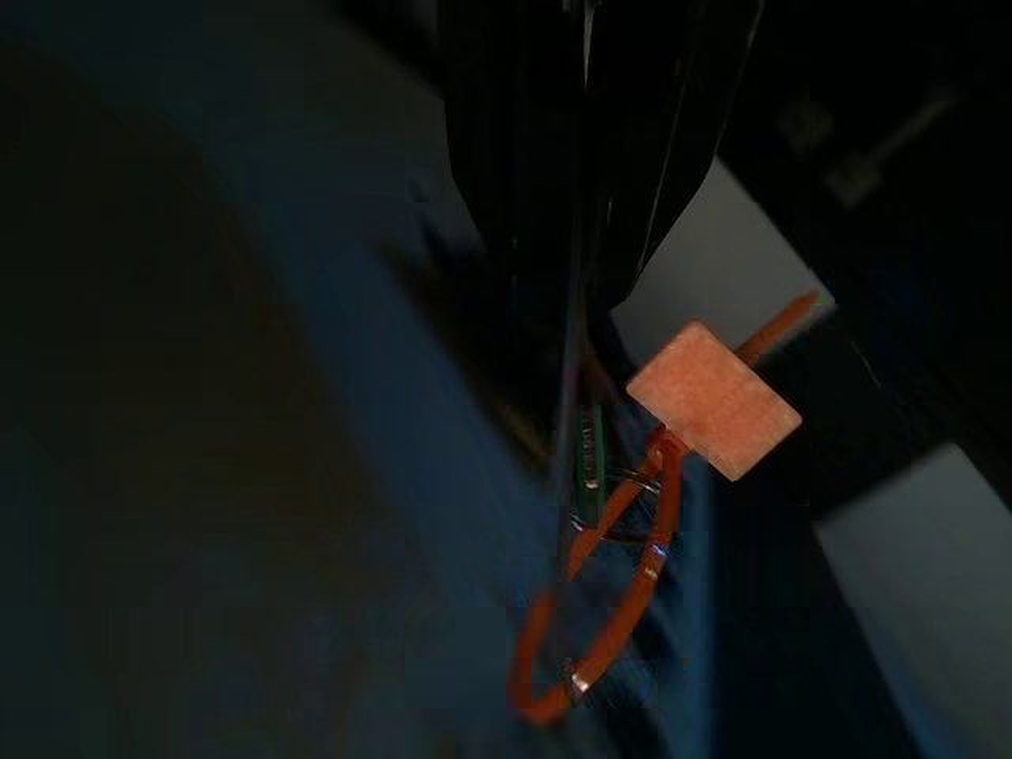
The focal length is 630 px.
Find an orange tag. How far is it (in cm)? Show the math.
Position in the image: (710, 397)
Opposite edges: (657, 351), (767, 453)
Span in the image = sqrt((767 - 657)^2 + (453 - 351)^2) = 150 px
Physical span ≈ 4.5 cm
Depth = focal length * physical span / span in the image = 630 * 4.5 / 150 = 18.9 cm
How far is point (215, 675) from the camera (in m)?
0.092
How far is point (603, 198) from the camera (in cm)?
7.5
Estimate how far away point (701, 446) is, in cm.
19.3
